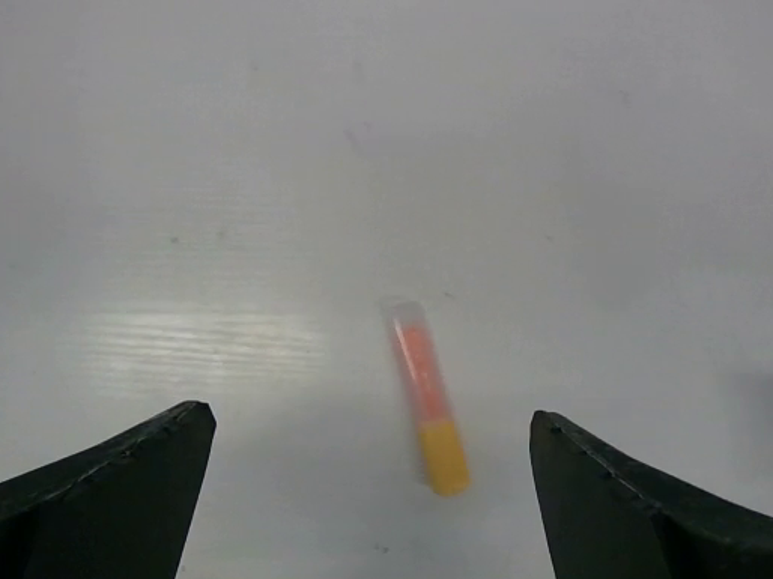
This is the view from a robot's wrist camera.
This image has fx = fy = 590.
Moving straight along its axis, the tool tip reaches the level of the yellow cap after ten centimetres.
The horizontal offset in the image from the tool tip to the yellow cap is four centimetres to the right.
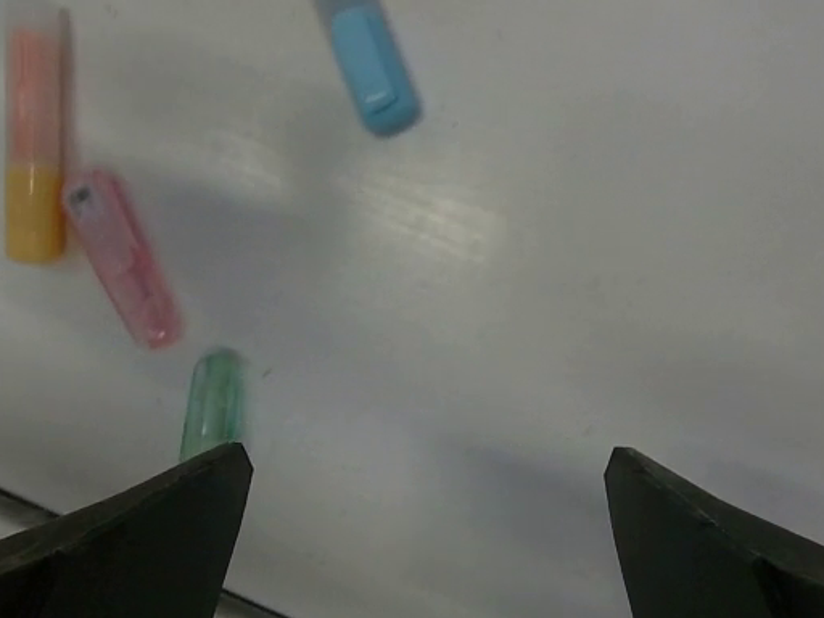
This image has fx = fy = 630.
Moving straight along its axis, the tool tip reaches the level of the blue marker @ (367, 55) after eighteen centimetres.
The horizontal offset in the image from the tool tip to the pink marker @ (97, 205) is fifteen centimetres to the left.
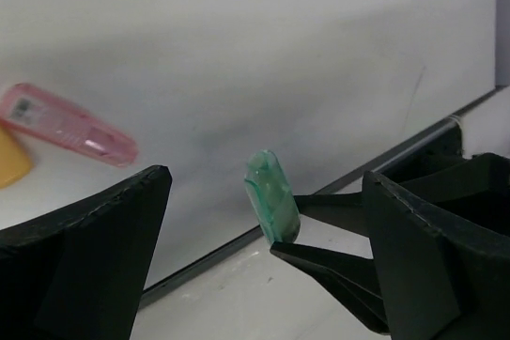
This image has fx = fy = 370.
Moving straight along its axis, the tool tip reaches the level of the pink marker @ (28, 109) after six centimetres.
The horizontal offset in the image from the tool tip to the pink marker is fourteen centimetres to the left.
